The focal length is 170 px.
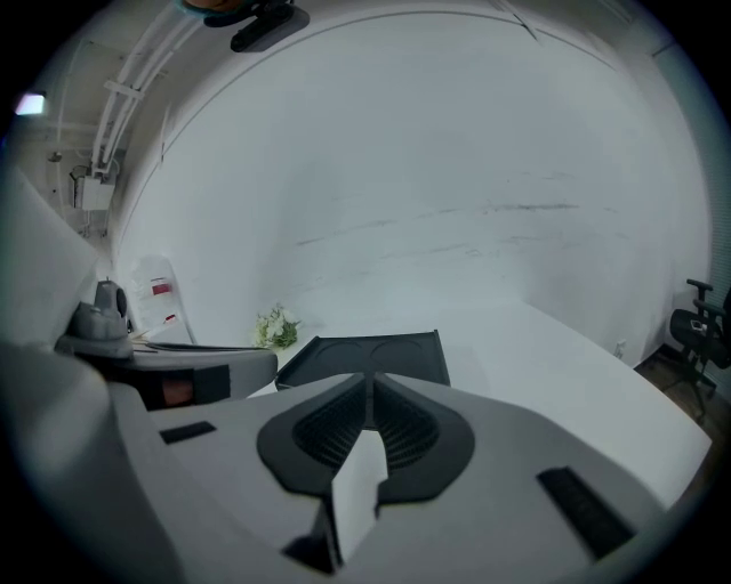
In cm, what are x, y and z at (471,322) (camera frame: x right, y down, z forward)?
(26.7, 7.9, 40.6)

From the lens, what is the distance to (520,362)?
233mm

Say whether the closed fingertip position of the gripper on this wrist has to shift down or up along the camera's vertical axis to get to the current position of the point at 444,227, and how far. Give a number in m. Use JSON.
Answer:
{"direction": "up", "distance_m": 0.229}

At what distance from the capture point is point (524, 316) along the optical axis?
1.160ft

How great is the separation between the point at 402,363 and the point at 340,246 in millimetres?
389

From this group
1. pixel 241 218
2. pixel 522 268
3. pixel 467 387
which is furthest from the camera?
pixel 241 218

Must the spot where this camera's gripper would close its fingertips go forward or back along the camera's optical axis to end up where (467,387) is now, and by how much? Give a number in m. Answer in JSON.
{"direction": "forward", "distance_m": 0.123}

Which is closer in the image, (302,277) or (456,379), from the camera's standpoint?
(456,379)

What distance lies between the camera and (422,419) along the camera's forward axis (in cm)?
6.1

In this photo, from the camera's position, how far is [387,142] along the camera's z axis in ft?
1.313

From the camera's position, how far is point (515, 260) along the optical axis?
40.6 cm

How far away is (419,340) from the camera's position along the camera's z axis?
260 millimetres

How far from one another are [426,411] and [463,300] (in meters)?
0.481

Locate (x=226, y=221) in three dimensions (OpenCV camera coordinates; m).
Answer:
(-0.591, -0.294, 0.574)

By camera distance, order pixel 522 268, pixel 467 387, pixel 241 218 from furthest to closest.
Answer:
1. pixel 241 218
2. pixel 522 268
3. pixel 467 387

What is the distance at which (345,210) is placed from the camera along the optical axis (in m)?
0.474

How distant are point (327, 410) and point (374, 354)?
7.71 inches

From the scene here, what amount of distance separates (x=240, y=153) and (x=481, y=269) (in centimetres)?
97.2

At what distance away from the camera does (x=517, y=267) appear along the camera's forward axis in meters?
0.408

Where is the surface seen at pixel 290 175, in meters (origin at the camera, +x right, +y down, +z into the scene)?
(-0.255, -0.386, 0.477)

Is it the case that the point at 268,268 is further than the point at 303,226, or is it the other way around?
the point at 268,268

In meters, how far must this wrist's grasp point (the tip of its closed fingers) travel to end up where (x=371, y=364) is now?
0.136

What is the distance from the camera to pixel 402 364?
21.8 cm

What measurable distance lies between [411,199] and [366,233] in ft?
0.522

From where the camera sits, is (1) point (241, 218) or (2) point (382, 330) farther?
(1) point (241, 218)

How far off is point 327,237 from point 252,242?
0.315m

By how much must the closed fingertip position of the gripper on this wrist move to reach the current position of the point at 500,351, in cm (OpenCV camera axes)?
(26.3, 6.3, 16.9)
